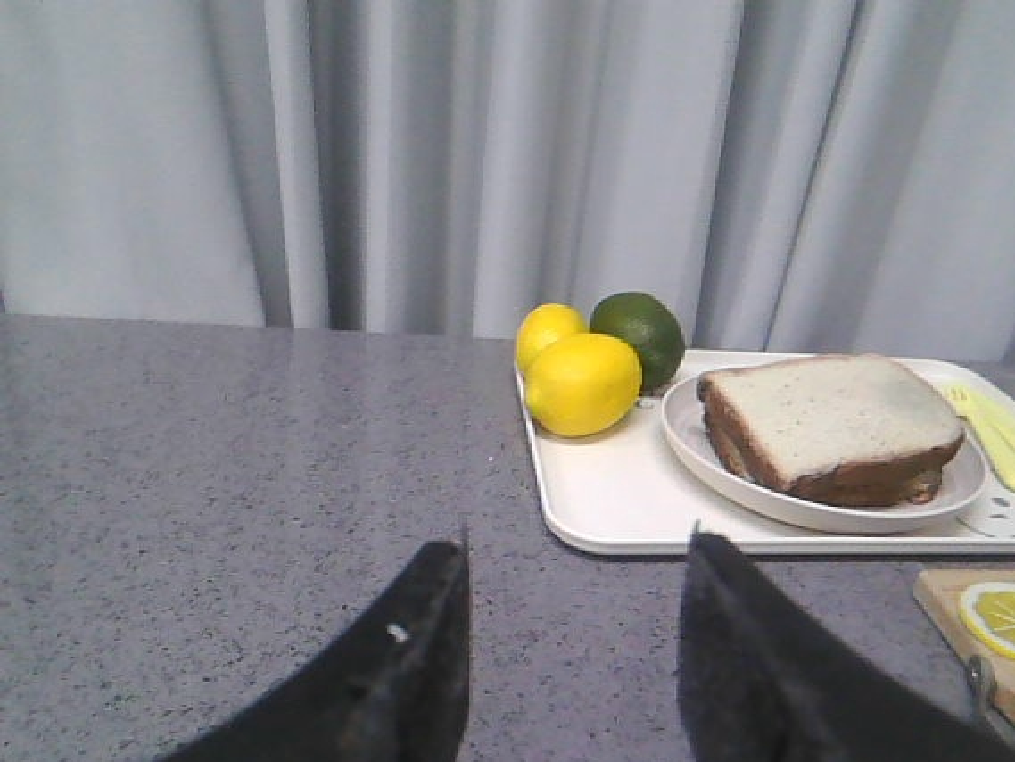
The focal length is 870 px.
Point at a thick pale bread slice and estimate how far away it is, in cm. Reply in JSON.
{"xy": [842, 429], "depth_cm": 50.8}
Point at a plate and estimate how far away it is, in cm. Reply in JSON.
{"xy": [965, 473], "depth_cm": 54.5}
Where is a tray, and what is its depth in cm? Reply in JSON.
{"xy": [619, 495], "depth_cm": 51.1}
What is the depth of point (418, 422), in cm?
57.0
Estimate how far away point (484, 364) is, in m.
0.66
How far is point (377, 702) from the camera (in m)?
0.08
